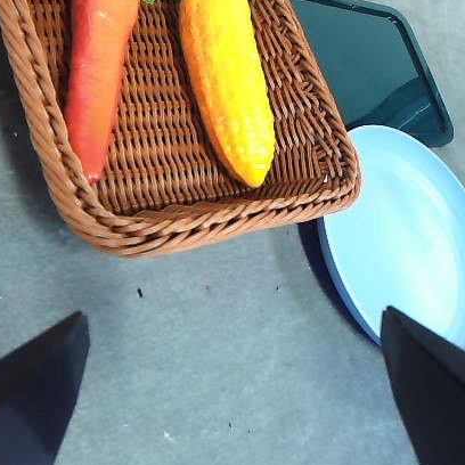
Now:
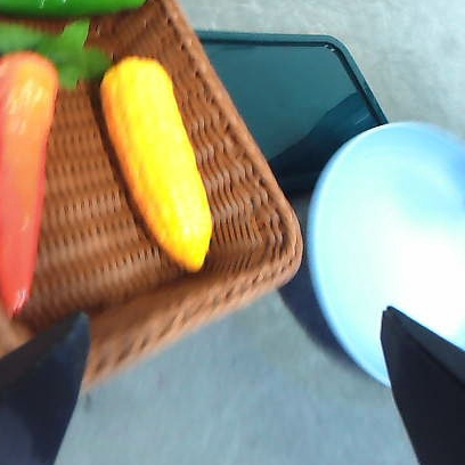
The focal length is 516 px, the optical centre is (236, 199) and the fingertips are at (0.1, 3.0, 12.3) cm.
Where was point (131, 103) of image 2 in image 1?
[211, 18]
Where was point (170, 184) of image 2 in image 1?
[241, 101]
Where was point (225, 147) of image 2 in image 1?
[293, 79]
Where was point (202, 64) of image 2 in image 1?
out of view
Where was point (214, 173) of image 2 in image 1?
[280, 104]
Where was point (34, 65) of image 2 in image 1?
out of view
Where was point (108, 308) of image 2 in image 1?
[168, 210]
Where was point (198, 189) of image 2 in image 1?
[267, 111]
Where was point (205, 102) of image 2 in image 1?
[279, 33]
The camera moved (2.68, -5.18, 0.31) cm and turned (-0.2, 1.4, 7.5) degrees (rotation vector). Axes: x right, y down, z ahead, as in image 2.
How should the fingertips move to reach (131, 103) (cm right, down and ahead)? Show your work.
Same point in image 1: (211, 18)
Lens distortion: small
With the camera's turn undone = (211, 18) rotated by (0.2, -1.4, -7.5) degrees = (175, 21)
Disparity in y = 21 − 103 = -82 px
Pixels from centre = 21 − 199 = -178 px
Depth = (focal length × move down − pixels from centre × move ahead) / disparity = (516 × (-5.18) − (-178) × 0.31) / (-82) = (-2672.88 − (-55.18)) / (-82) = -2617.7 / (-82) = 31.9 cm
Right of the camera = (x − centre x) × depth / focal length = (131 − 236) × 31.9 / 516 = -6.5 cm
Down from the camera = (y − centre y) × depth / focal length = (103 − 199) × 31.9 / 516 = -5.9 cm
Offset = (right, down, depth) − fingertips = (-6.5, -5.9, 31.9) − (0.1, 3.0, 12.3) = (-6.6, -8.9, 19.6) cm
Would closing now pinch that exact spot? no
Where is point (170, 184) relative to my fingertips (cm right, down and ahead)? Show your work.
Same point in image 1: (241, 101)
Lens distortion: small
With the camera's turn undone = (241, 101) rotated by (0.2, -1.4, -7.5) degrees = (215, 100)
Disparity in y = 100 − 184 = -84 px
Pixels from centre = 100 − 199 = -99 px
Depth = (focal length × move down − pixels from centre × move ahead) / disparity = (516 × (-5.18) − (-99) × 0.31) / (-84) = (-2672.88 − (-30.69)) / (-84) = -2642.19 / (-84) = 31.5 cm
Right of the camera = (x − centre x) × depth / focal length = (170 − 236) × 31.5 / 516 = -4.0 cm
Down from the camera = (y − centre y) × depth / focal length = (184 − 199) × 31.5 / 516 = -0.9 cm
Offset = (right, down, depth) − fingertips = (-4.0, -0.9, 31.5) − (0.1, 3.0, 12.3) = (-4.1, -3.9, 19.2) cm
Would closing now pinch that exact spot? no
